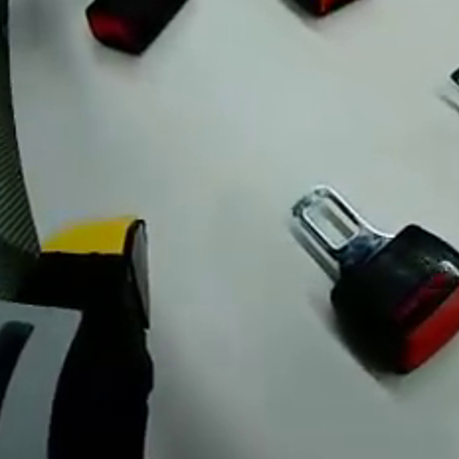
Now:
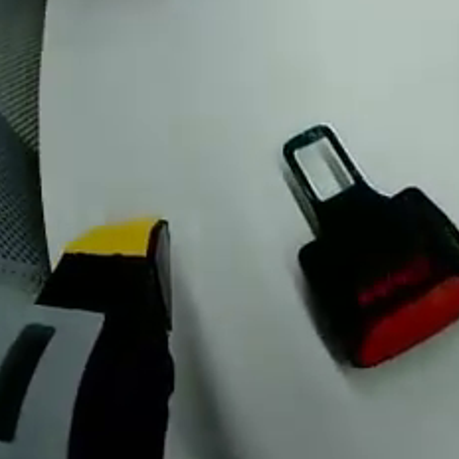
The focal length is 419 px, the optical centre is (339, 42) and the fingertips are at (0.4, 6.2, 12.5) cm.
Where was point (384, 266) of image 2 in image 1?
[409, 283]
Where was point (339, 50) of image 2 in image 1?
[316, 120]
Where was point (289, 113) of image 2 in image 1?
[283, 179]
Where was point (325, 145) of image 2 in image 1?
[327, 204]
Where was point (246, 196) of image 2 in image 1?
[263, 256]
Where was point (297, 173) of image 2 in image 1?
[309, 229]
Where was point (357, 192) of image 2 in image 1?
[363, 238]
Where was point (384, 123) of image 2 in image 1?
[370, 178]
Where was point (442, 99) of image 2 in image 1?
[412, 152]
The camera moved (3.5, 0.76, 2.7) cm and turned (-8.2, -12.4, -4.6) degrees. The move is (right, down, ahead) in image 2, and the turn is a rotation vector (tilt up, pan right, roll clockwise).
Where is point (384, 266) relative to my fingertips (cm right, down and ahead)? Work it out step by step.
Match in image 1: (409, 283)
Lens distortion: large, but it mostly cancels out here
Corrected for the turn = (409, 283) rotated by (8.2, 12.4, 4.6) degrees = (481, 227)
Shift in x = 481 − 384 = 97 px
Pixels from centre = 481 − 339 = 142 px
Depth = (focal length × move right − pixels from centre × move ahead) / shift = (419 × 3.5 − 142 × 2.7) / 97 = (1466.5 − 383.4) / 97 = 1083.1 / 97 = 11.2 cm
Right of the camera ≈ 1.4 cm
Down from the camera ≈ 6.7 cm
From the fingertips = (right, down, depth) − fingertips = (1.4, 6.7, 11.2) − (0.4, 6.2, 12.5) = (1.0, 0.5, -1.3) cm
Between the fingers? yes
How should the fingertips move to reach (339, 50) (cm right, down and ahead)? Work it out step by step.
Match in image 1: (316, 120)
Lens distortion: small
Corrected for the turn = (316, 120) rotated by (8.2, 12.4, 4.6) degrees = (403, 61)
Shift in x = 403 − 339 = 64 px
Pixels from centre = 403 − 339 = 64 px
Depth = (focal length × move right − pixels from centre × move ahead) / shift = (419 × 3.5 − 64 × 2.7) / 64 = (1466.5 − 172.8) / 64 = 1293.7 / 64 = 20.2 cm
Right of the camera = (x − centre x) × depth / focal length = (339 − 339) × 20.2 / 419 = 0.0 cm
Down from the camera = (y − centre y) × depth / focal length = (50 − 42) × 20.2 / 419 = 0.4 cm
From the fingertips = (right, down, depth) − fingertips = (0.0, 0.4, 20.2) − (0.4, 6.2, 12.5) = (-0.4, -5.8, 7.7) cm
Between the fingers? no
